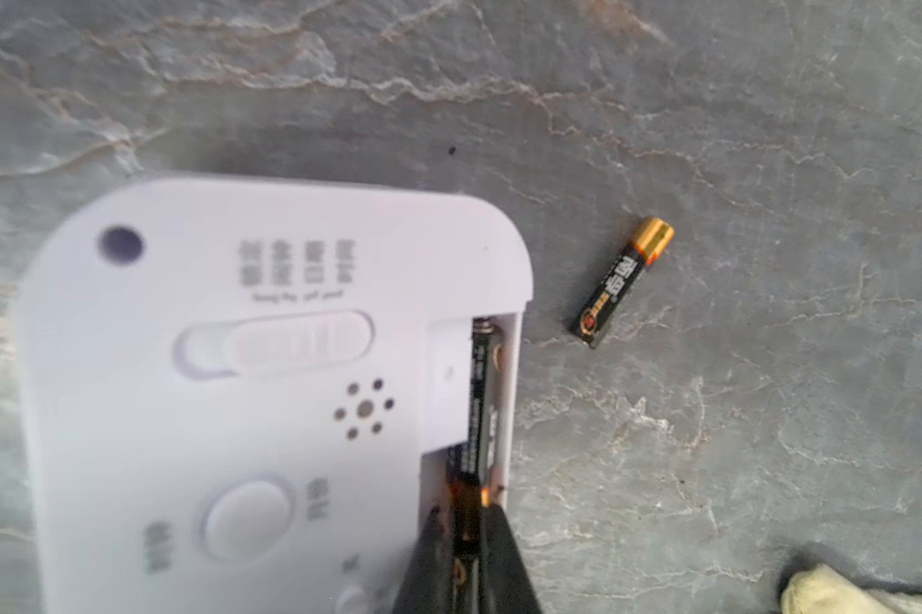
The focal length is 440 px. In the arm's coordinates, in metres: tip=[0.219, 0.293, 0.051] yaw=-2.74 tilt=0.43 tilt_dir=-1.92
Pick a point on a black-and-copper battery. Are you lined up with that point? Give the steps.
Black-and-copper battery: pixel (652, 238)
Spot straight below the gripper: (463, 536)
Error right in the image: about 0.070 m
Error up in the image: about 0.057 m
Image right, in the arm's axes = (cos(yaw), sin(yaw)) = (cos(-2.74), sin(-2.74)) = (-0.920, -0.391)
Image up, in the arm's axes = (-sin(yaw), cos(yaw)) = (0.391, -0.920)
Move = error right * image right + error up * image up = 0.070 * (-0.920, -0.391) + 0.057 * (0.391, -0.920) = (-0.042, -0.080) m
Goal = tip + move = (0.219, 0.293) + (-0.042, -0.080) = (0.177, 0.213) m
Length of the move = sqrt((-0.042)^2 + (-0.080)^2) = 0.090 m
Lined up (within 0.02 m)? 0.090 >= 0.02, so no
